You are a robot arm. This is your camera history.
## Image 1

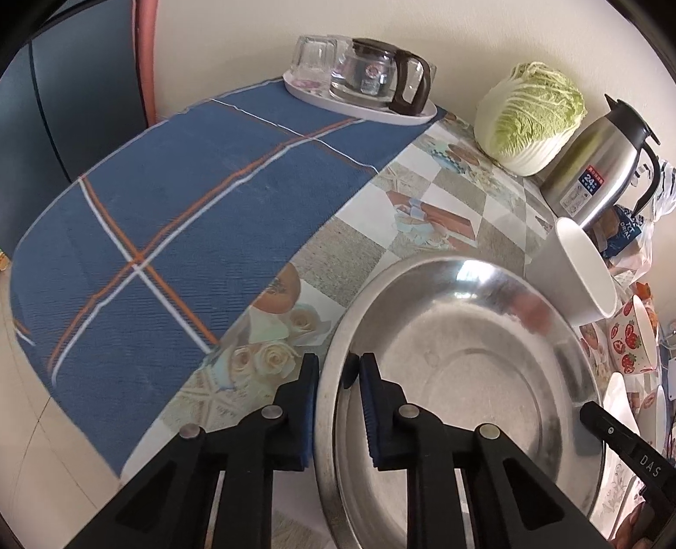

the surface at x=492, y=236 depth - 24 centimetres
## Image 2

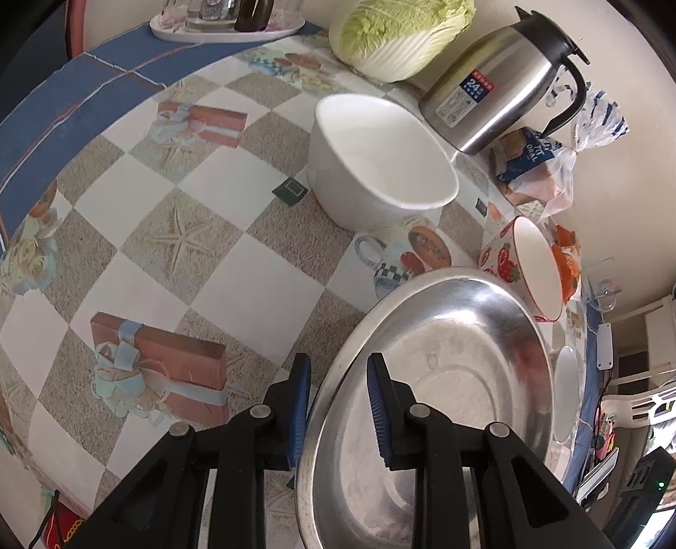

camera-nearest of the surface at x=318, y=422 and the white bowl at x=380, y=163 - the surface at x=318, y=422
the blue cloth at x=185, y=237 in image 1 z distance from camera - 17 centimetres
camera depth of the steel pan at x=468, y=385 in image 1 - 14 centimetres
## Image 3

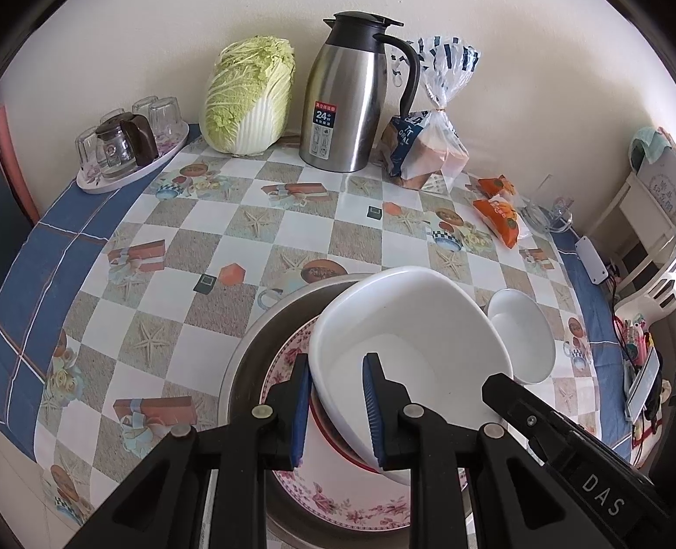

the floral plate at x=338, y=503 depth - 13 centimetres
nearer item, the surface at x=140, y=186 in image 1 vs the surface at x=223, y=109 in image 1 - the surface at x=140, y=186 in image 1
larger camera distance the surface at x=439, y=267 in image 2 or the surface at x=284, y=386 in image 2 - the surface at x=439, y=267 in image 2
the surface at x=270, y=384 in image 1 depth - 13 centimetres
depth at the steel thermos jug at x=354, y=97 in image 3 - 33 centimetres
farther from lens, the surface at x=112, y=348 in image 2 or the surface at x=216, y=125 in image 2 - the surface at x=216, y=125 in image 2
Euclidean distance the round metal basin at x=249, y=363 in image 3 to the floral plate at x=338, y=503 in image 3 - 12 centimetres
